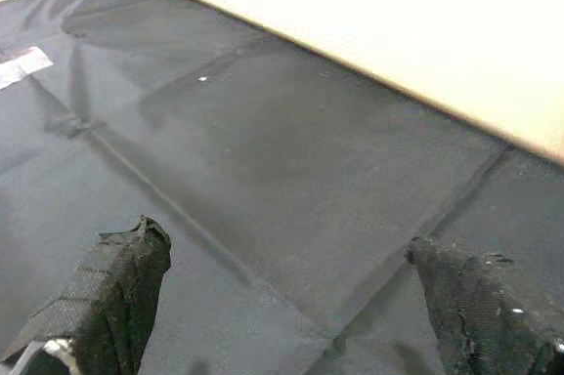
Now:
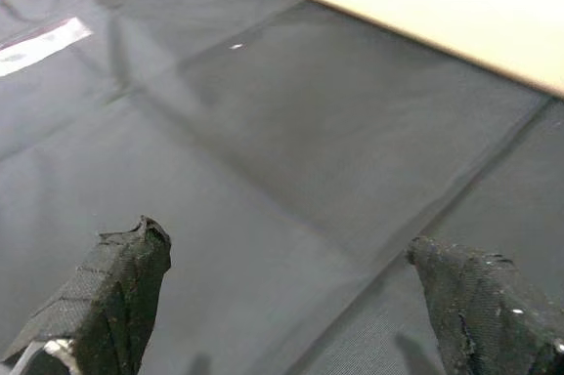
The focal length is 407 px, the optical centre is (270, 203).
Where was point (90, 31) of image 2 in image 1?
[51, 61]
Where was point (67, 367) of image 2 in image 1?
on the gripper
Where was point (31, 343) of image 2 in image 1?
on the gripper
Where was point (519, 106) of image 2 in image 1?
[481, 150]
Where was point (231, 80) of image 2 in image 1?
[196, 115]
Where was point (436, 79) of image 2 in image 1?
[401, 120]
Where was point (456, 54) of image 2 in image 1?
[421, 94]
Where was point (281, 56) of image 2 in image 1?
[248, 91]
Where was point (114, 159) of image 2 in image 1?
[70, 198]
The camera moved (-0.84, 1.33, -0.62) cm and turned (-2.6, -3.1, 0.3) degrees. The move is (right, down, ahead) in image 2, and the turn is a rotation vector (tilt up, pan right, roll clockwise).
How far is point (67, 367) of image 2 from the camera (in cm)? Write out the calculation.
Match in image 1: it moves with the camera, so can't triangulate
Estimated depth ≈ 6.0 cm
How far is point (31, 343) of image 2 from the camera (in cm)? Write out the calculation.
Match in image 1: it moves with the camera, so can't triangulate
Estimated depth ≈ 5.9 cm
